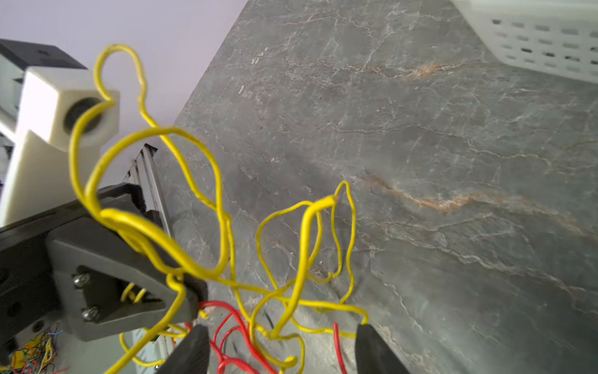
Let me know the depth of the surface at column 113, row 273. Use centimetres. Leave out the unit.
13
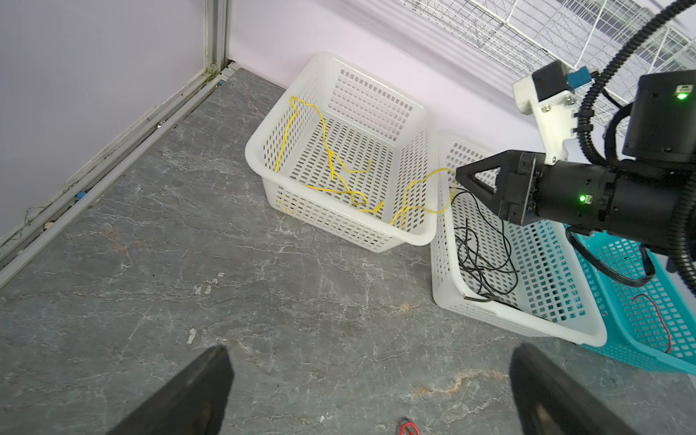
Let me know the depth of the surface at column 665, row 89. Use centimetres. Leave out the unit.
18
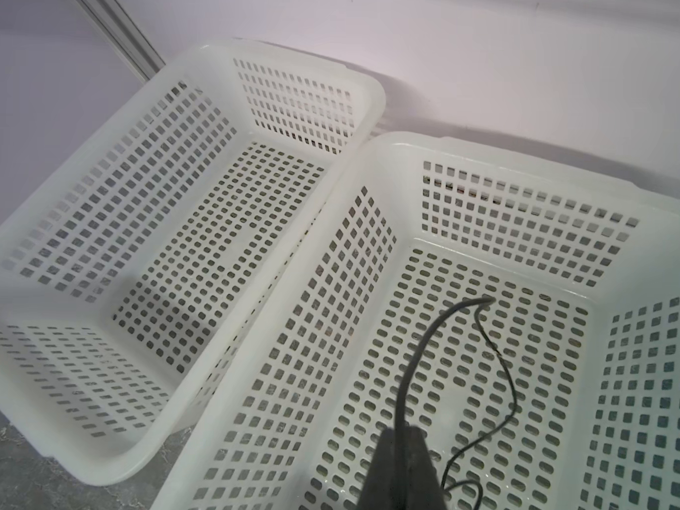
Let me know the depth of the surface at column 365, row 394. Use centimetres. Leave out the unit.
29
